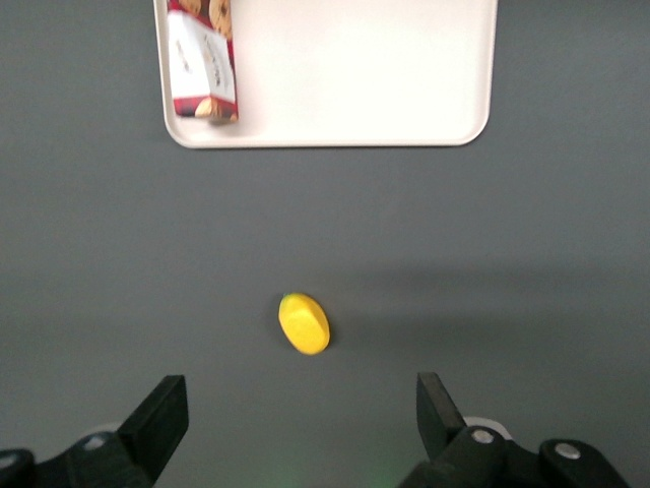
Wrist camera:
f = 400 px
From the tips of the fingers, how far forward along the approach axis is the tray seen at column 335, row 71? (in inches) Just the number.
=> 13
the move, not forward, that aims the claw at the red cookie box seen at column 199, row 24? (in inches)
=> left: 5, up: 9
In order to align with the tray, should the arm translate left or right?
=> right
What distance along the pointing axis separates the jaws from the red cookie box? (in inches) Just the number.
=> 11
